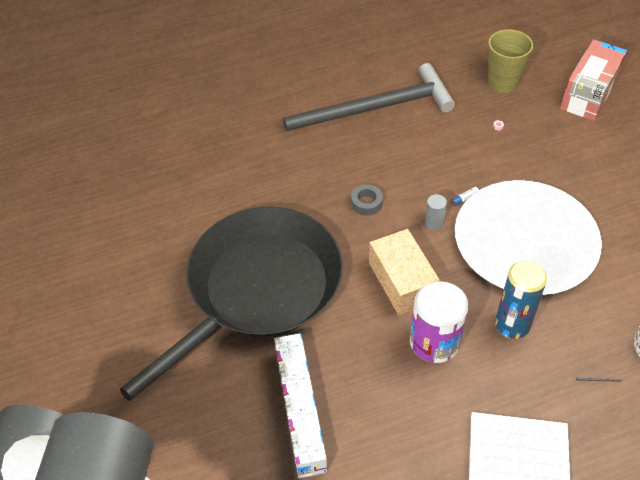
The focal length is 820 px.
Is the can at (x=520, y=299) more than 2.8 meters from where the picture was taken? Answer in JSON. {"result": false}
In the actual world, the can at (x=520, y=299) is how far from the box at (x=300, y=406) in m? Round it. Answer in JSON. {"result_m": 0.3}
What's the 3D distance the pan at (x=254, y=280) to point (x=128, y=455) in m? Round it. Answer in JSON. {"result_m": 0.6}
I want to know how far the box at (x=300, y=406) is from the camera. In m, please. Round it. Answer in JSON. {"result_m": 1.1}
I need to know: is point (x=380, y=257) nearer the camera than point (x=128, y=455) is? Answer in JSON. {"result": false}
Less than 0.73 meters from the camera: is that where point (x=602, y=52) is? Answer in JSON. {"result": false}
Please tell me the depth of point (x=335, y=115) as seen from the camera. In m, please. Round it. Answer in JSON. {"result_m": 1.5}
